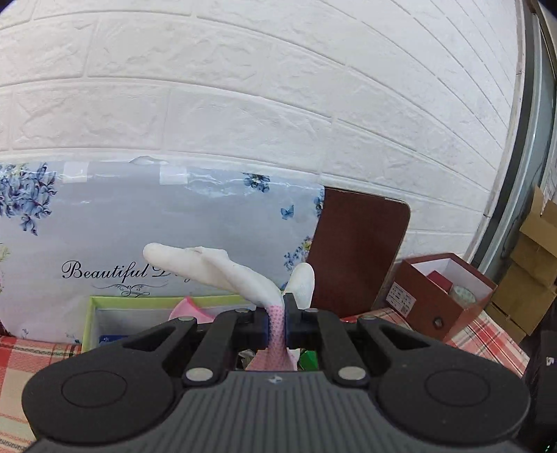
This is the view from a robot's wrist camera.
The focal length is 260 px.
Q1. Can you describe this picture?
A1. A black gripper holds a thin white and pink item near a light green open box, with a dark red open box to the right and white walls behind.

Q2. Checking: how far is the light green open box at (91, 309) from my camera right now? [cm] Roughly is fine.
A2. Approx. 24 centimeters

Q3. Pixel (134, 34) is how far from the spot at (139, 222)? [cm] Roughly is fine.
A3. Approx. 20 centimeters

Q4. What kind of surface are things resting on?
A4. A red and white checked surface

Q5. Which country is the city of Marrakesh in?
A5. Morocco

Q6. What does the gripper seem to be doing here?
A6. Handling a thin white and pink item

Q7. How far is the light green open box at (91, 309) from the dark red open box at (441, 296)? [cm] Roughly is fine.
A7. Approx. 56 centimeters

